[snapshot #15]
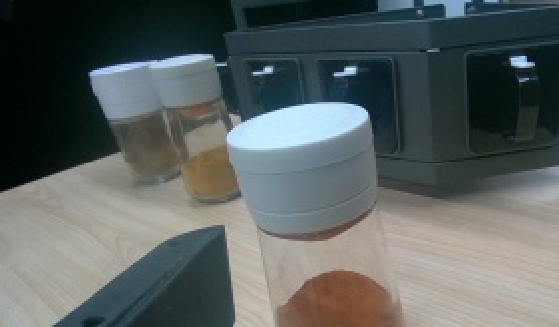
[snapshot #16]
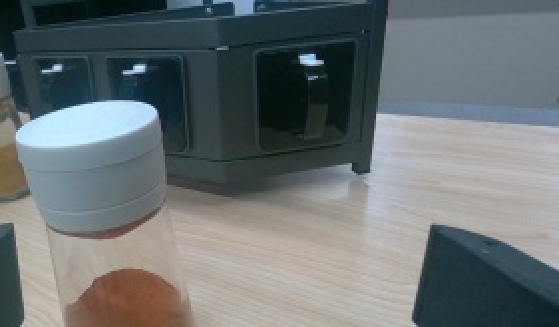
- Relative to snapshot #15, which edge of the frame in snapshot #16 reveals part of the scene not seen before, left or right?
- right
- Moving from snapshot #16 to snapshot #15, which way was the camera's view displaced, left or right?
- left
